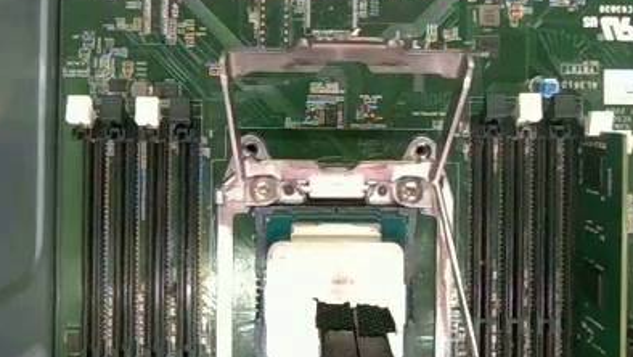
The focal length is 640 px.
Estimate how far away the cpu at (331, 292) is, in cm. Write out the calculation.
Actual span ≈ 4.5 cm
Endpoints: (263, 295), (406, 289)
Apparent span = √((406 - 263)² + (295 - 289)²) = 143 px
Depth = focal length · actual span / apparent span = 640 · 4.5 / 143 = 20.1 cm
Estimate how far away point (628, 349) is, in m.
0.199
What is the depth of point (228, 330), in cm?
20.5
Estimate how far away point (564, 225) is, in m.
0.205
